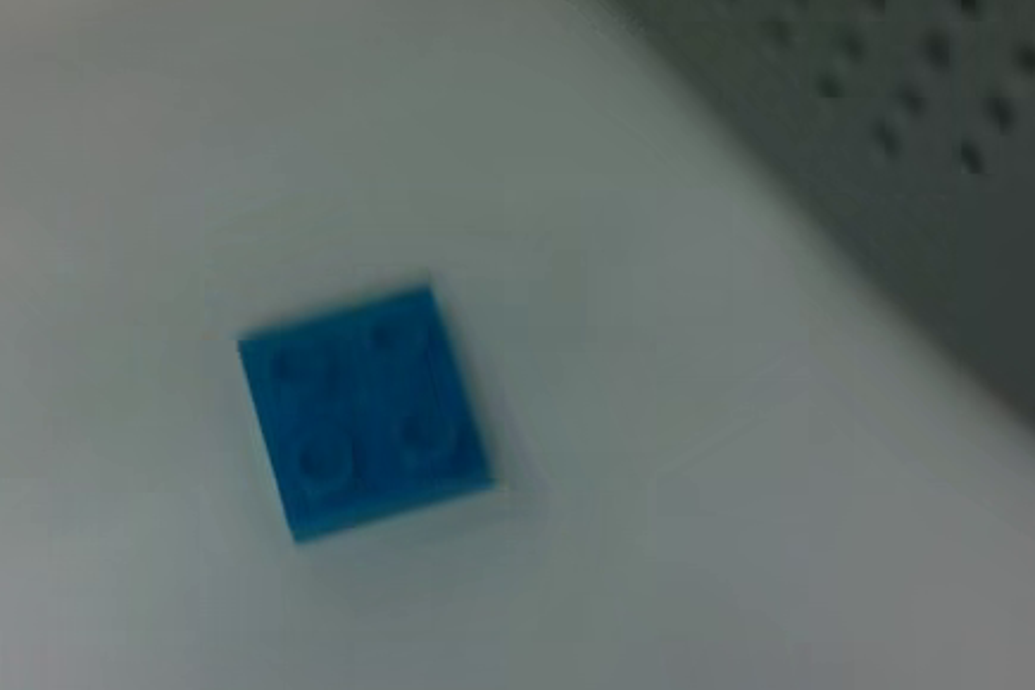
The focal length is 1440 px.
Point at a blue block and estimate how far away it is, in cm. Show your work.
Position in the image: (365, 417)
Edges: (335, 313), (393, 512)
Apparent span = sqrt((393 - 335)**2 + (512 - 313)**2) = 207 px
Actual span ~ 3.3 cm
Distance from the camera = focal length * actual span / apparent span = 1440 * 3.3 / 207 = 23.0 cm
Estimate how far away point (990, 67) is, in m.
0.168
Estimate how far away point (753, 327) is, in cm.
22.6
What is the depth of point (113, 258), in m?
0.236
